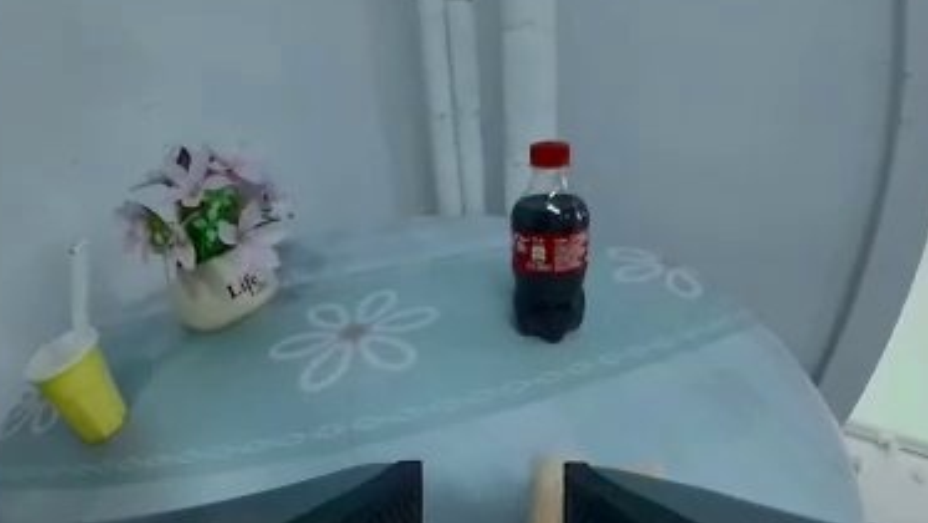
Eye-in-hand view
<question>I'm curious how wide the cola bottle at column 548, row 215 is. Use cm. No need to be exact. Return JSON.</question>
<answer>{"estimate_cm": 5}</answer>
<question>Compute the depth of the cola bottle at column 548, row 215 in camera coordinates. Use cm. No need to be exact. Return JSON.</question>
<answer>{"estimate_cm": 27}</answer>
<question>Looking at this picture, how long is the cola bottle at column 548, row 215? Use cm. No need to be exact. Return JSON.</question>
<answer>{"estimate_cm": 16}</answer>
